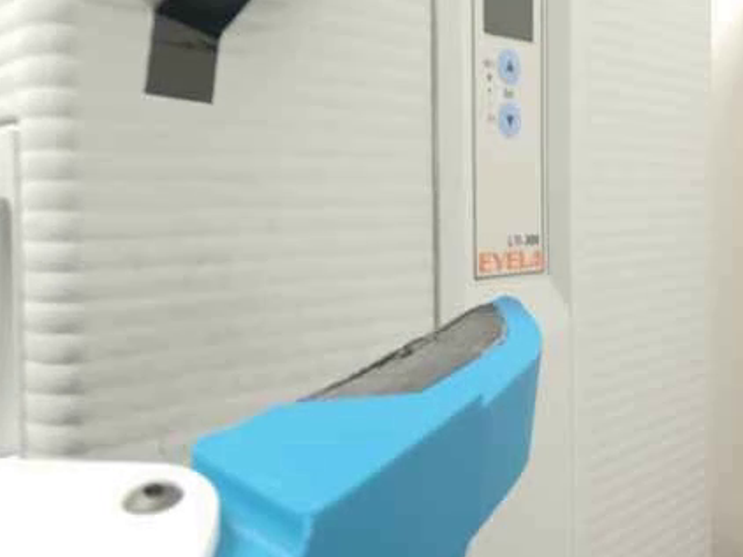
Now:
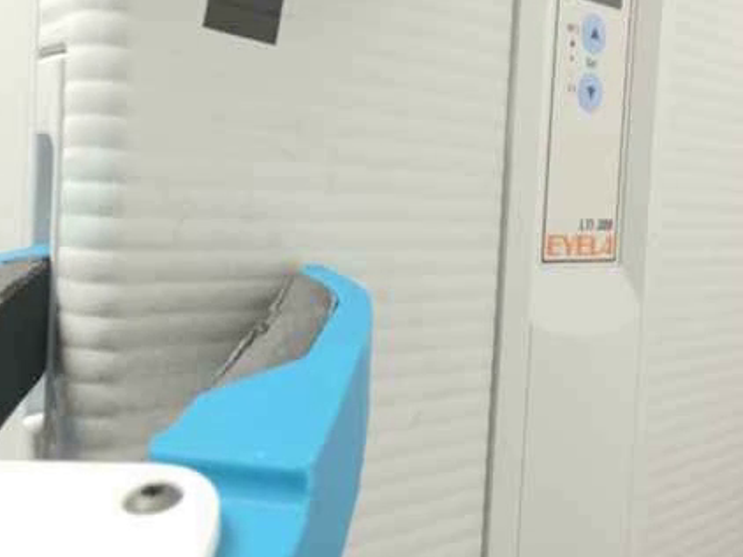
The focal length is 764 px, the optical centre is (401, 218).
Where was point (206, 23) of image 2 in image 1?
[148, 90]
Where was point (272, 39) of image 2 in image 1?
[209, 99]
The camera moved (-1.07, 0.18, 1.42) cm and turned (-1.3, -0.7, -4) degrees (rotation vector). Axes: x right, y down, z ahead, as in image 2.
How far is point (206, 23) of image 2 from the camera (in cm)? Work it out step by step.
Match in image 1: (148, 90)
Lens distortion: small
Without the rotation = (148, 90) rotated by (1.3, 0.7, 4) degrees = (167, 56)
Parallax in x = 167 − 206 = -39 px
Pixels from centre = 167 − 401 = -234 px
Depth = (focal length × move right − pixels from centre × move ahead) ÷ parallax = (764 × (-1.07) − (-234) × 1.42) ÷ (-39) = (-817.48 − (-332.28)) ÷ (-39) = -485.2 ÷ (-39) = 12.4 cm
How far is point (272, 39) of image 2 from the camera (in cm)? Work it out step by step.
Match in image 1: (209, 99)
Lens distortion: small
Without the rotation = (209, 99) rotated by (1.3, 0.7, 4) degrees = (228, 69)
Parallax in x = 228 − 272 = -44 px
Pixels from centre = 228 − 401 = -173 px
Depth = (focal length × move right − pixels from centre × move ahead) ÷ parallax = (764 × (-1.07) − (-173) × 1.42) ÷ (-44) = (-817.48 − (-245.66)) ÷ (-44) = -571.82 ÷ (-44) = 13.0 cm
